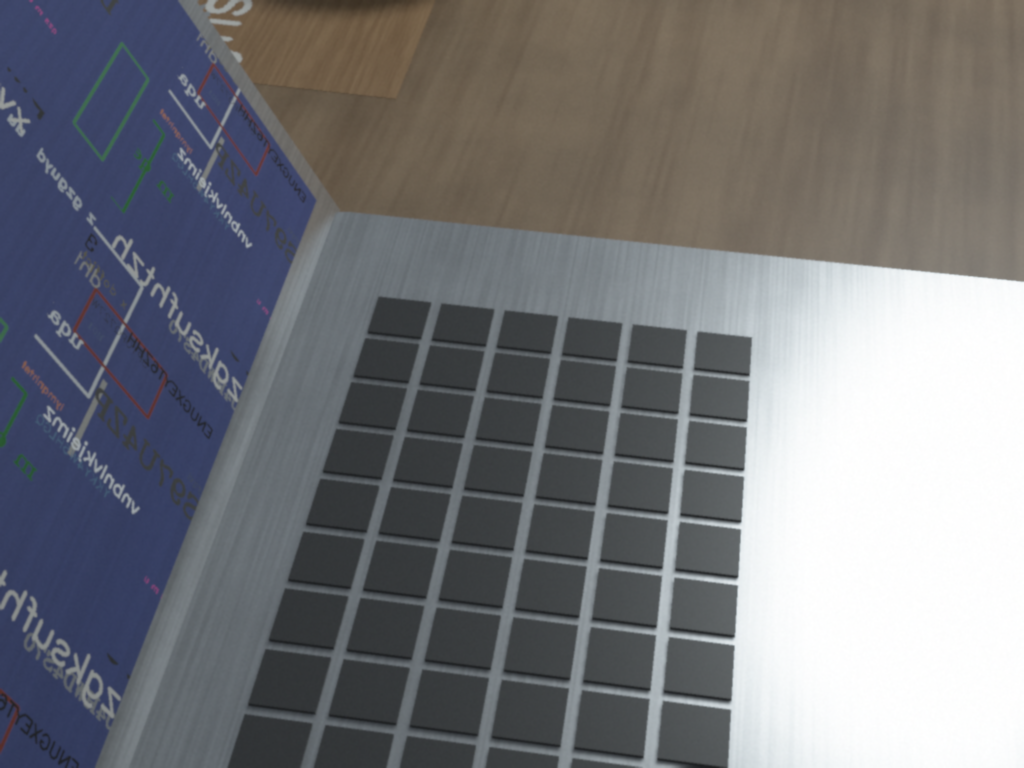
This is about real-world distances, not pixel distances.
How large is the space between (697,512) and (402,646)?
87 mm

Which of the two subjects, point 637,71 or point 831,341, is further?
point 637,71

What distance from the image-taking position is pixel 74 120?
409 mm

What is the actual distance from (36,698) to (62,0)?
0.591 ft

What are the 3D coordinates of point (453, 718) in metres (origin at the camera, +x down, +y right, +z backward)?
(0.077, -0.013, -0.376)

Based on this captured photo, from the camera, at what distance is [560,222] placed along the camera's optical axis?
0.54 m

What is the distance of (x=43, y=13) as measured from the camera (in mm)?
409

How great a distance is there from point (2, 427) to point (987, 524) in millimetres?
246

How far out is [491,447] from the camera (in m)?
0.44

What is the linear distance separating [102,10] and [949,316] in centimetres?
25.7

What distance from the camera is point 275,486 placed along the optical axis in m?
0.43

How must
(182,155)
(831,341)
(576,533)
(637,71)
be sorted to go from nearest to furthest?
1. (576,533)
2. (182,155)
3. (831,341)
4. (637,71)

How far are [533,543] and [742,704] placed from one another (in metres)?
0.07

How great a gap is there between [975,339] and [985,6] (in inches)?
8.67

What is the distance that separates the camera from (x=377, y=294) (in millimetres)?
489

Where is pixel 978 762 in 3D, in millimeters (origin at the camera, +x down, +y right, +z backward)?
(86, 106, -371)

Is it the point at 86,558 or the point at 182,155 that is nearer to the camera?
the point at 86,558

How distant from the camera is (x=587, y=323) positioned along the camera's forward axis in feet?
1.57

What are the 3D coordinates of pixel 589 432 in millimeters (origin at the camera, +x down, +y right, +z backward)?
(13, 21, -446)

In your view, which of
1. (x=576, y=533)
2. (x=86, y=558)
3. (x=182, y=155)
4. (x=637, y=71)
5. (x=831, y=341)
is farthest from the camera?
(x=637, y=71)

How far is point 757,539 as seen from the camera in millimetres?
420

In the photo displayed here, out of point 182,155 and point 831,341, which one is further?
point 831,341

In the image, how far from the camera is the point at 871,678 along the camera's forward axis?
1.273 feet
